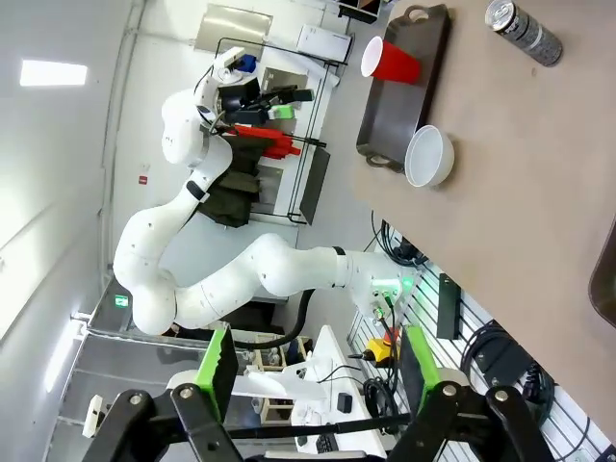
Where along the depth axis is the red cup located at <390, 62>, counting from the camera?
Answer: 65.4 cm
Can you tell me whether the white bowl located at <428, 156> or the surface at <196, 259> is closer to the camera?
Answer: the white bowl located at <428, 156>
Give the depth of the surface at <34, 162> relative to the camera.
Answer: 214.8 cm
At what distance from the camera does the surface at <557, 425> appear?
Answer: 41.3 cm
